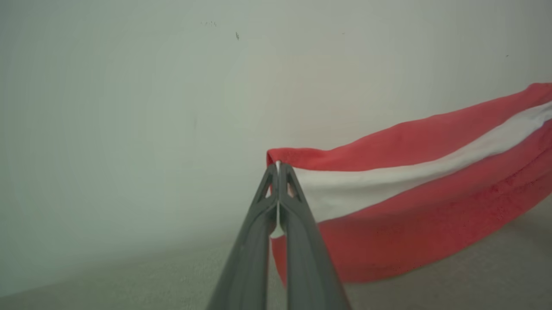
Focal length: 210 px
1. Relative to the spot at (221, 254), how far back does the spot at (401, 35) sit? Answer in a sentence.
The depth of the spot at (401, 35) exceeds that of the spot at (221, 254) by 5.1in.
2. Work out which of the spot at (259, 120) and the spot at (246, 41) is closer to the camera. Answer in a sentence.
Of the spot at (259, 120) and the spot at (246, 41), the shallower in depth is the spot at (246, 41).
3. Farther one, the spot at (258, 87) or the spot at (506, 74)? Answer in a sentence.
Between the spot at (258, 87) and the spot at (506, 74), the greater distance from the camera belongs to the spot at (506, 74).
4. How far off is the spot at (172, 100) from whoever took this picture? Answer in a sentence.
From the viewpoint of this photo, the spot at (172, 100) is 13.8in away.
